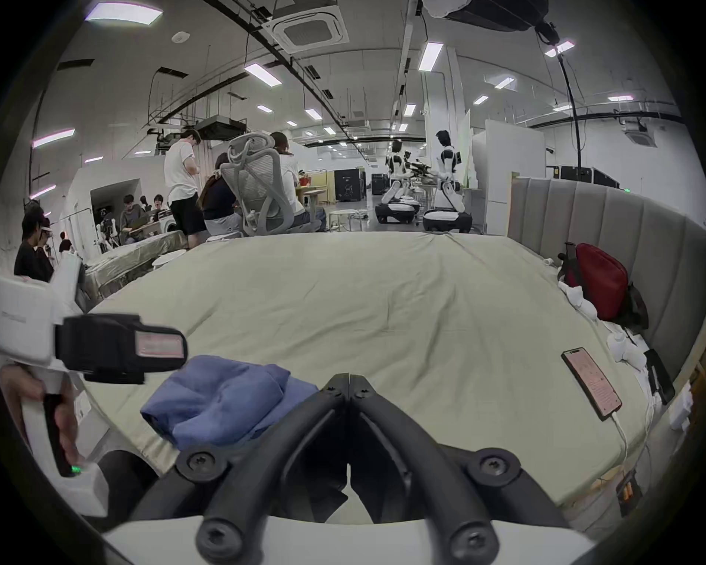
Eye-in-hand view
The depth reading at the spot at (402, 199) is 3.91 meters.
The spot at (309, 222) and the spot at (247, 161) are 0.67 meters apart.
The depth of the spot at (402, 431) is 0.06 meters.
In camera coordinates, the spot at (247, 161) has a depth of 1.06 meters.
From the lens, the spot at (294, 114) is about 5.70 meters away.
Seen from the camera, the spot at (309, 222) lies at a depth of 1.59 meters.
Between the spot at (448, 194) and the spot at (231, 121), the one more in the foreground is the spot at (448, 194).
